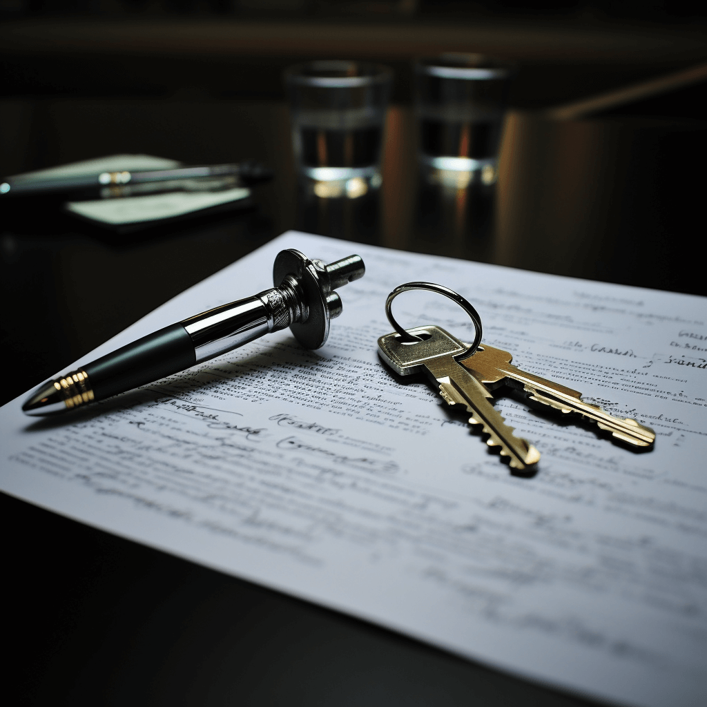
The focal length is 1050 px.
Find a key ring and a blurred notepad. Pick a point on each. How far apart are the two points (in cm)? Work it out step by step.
Key ring: at (440, 292), depth: about 32.8 cm
Blurred notepad: at (145, 201), depth: about 46.1 cm
Gap across the image: about 12.8 cm
Depth gap = 46.1 - 32.8 = 13.3 cm
Total distance = sqrt(gap across the image^2 + depth gap^2) = sqrt(12.8^2 + 13.3^2) = 18.5 cm
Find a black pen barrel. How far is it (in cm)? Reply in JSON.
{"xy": [142, 361], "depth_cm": 30.3}
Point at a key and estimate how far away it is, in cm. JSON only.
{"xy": [552, 394], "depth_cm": 30.7}
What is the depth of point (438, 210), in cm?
48.2
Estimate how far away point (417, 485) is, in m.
0.276
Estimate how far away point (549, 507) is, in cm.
27.0
